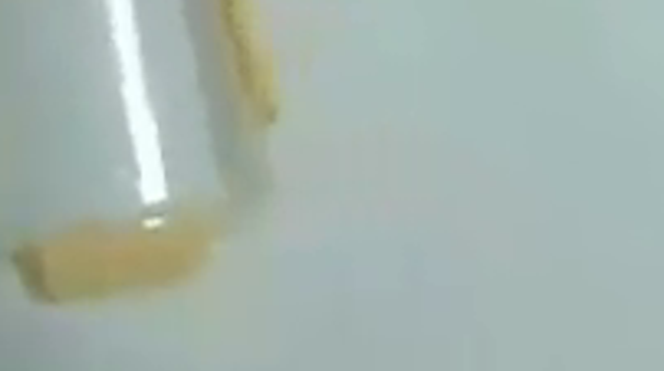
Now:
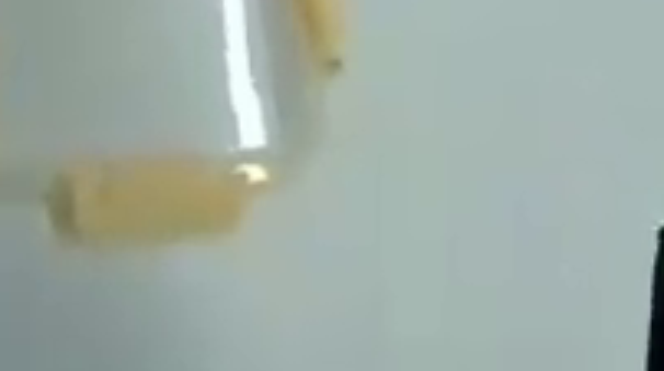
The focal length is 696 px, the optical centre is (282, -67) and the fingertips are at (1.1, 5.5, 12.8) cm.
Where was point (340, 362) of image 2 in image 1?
out of view
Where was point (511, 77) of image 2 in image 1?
[433, 118]
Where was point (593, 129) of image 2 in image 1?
[515, 163]
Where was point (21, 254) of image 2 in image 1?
out of view
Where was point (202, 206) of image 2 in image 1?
[163, 259]
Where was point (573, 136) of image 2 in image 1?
[498, 171]
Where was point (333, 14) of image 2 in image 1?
[266, 69]
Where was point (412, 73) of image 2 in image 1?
[343, 120]
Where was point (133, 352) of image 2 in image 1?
out of view
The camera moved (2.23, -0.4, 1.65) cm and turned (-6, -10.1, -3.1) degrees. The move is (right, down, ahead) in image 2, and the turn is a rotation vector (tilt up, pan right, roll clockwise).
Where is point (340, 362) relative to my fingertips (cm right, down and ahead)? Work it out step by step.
Same point in image 1: out of view, so can't triangulate
Depth ≈ 22.1 cm
Right of the camera ≈ 2.1 cm
Down from the camera ≈ 15.9 cm
Offset = (right, down, depth) − fingertips = (2.1, 15.9, 22.1) − (1.1, 5.5, 12.8) = (1.0, 10.4, 9.3) cm
Between the fingers? no
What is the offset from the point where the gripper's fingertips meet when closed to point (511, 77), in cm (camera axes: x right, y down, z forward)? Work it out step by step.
Same point in image 1: (433, 118)
Lens distortion: too large to triangulate
Depth ≈ 31.1 cm
Right of the camera ≈ 10.8 cm
Down from the camera ≈ 6.8 cm
Offset = (right, down, depth) − fingertips = (10.8, 6.8, 31.1) − (1.1, 5.5, 12.8) = (9.7, 1.3, 18.3) cm
Between the fingers? no
